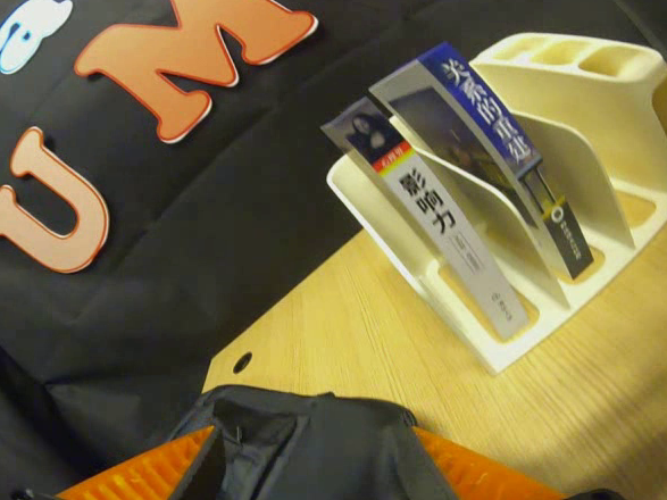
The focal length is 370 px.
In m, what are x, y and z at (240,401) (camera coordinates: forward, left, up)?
(0.432, 0.123, -0.227)

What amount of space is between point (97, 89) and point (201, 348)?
0.739 m

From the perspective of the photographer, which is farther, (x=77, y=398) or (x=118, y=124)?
(x=77, y=398)

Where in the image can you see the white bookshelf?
(603, 102)

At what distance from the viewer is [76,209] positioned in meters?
0.645

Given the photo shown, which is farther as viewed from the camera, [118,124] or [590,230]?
[118,124]

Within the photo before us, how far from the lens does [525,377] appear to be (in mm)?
252

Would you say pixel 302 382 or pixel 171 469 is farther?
pixel 302 382

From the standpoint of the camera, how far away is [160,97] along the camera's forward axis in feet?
1.894

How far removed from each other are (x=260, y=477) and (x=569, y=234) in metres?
0.394

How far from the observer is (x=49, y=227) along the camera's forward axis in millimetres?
651

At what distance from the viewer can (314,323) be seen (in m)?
0.601

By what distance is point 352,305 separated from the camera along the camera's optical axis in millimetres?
557

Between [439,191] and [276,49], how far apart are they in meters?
0.520

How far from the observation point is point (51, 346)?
749 mm

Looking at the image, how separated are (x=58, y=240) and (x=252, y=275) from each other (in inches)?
18.77

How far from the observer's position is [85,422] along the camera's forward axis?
0.804 m

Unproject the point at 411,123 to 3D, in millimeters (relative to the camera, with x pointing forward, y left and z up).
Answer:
(349, -81, 149)
